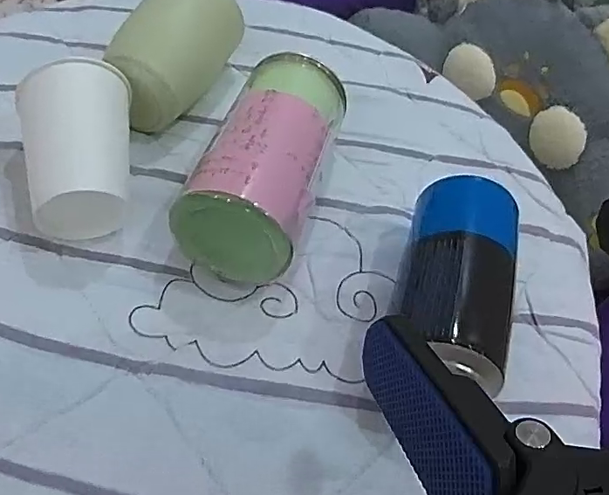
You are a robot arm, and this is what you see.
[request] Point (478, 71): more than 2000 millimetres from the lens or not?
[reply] No
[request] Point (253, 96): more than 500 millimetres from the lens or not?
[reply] No
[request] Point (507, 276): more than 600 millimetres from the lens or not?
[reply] No
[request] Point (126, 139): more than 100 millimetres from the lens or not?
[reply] Yes
